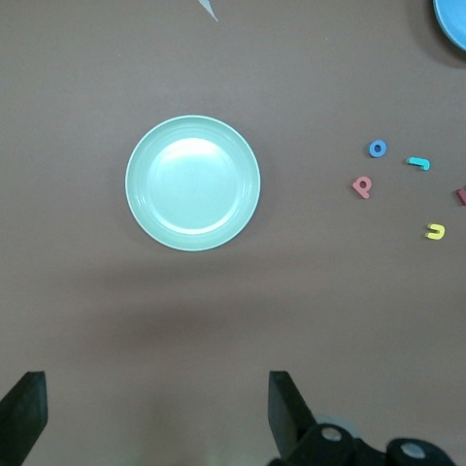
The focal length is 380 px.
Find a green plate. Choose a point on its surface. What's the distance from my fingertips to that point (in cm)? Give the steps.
Where the fingertips would meet: pixel (159, 379), depth ≈ 16.4 cm
Green plate: pixel (193, 170), depth ≈ 56.6 cm
Ahead = object depth − fingertip depth = 56.6 − 16.4 = 40.2 cm
Right of the fingertips ≈ 2.7 cm
Down from the fingertips ≈ -16.3 cm
Total distance = √(ahead² + right² + down²) = √(40.2² + 2.7² + (-16.3)²) = 43.5 cm
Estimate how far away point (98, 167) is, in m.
0.57
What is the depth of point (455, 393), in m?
0.63
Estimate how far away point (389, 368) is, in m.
0.62
